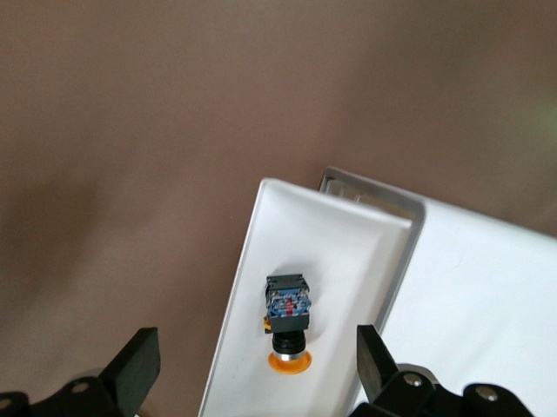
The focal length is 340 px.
In camera coordinates, the yellow button at (289, 323) has a depth of 11 inches.
Judging by eye, the surface at (379, 281) is 11 inches from the camera.
The range from the camera to the surface at (161, 403) is 23 inches.
Checking the surface at (226, 201) against the surface at (526, 281), the one with less depth is the surface at (526, 281).
